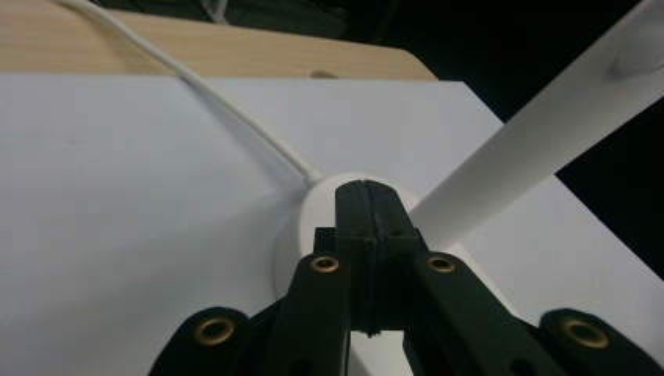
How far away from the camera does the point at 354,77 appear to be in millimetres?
379

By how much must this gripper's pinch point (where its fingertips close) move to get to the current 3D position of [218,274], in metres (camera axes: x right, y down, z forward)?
(-0.058, 0.030, 0.031)

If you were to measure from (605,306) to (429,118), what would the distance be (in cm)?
22.9

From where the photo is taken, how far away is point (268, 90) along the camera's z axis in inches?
9.72

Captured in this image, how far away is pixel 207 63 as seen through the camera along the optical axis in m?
0.268

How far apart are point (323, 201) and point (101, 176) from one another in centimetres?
9.7

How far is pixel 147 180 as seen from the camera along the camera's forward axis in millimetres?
155

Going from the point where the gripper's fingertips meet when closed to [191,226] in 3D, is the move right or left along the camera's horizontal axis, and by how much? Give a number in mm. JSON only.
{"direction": "left", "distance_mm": 73}

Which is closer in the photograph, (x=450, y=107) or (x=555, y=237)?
(x=555, y=237)

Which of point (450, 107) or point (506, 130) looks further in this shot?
point (450, 107)

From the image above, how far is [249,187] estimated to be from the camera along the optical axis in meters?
0.181

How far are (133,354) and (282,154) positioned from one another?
116 mm

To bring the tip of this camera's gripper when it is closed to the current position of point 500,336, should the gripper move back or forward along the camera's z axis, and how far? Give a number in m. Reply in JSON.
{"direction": "back", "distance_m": 0.061}

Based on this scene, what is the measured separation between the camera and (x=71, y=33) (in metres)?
0.218

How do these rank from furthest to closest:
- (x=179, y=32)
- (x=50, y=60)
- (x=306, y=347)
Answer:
(x=179, y=32) → (x=50, y=60) → (x=306, y=347)

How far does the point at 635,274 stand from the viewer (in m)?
0.363

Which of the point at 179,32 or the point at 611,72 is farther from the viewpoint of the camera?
the point at 179,32

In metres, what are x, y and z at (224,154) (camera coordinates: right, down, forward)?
(-0.058, -0.018, 0.187)

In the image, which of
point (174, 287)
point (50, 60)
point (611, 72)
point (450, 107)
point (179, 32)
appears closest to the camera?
point (611, 72)

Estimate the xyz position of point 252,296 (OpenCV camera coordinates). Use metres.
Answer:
(-0.033, 0.047, 0.145)

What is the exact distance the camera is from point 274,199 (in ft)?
0.605

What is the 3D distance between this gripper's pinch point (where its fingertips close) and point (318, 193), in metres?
0.050

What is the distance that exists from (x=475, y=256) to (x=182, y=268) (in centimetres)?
19.6

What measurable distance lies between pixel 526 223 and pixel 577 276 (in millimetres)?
60

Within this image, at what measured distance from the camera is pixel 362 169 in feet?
0.790

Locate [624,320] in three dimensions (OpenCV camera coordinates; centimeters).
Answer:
(25.4, 11.5, 29.1)

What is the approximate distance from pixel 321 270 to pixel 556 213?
1.257 ft
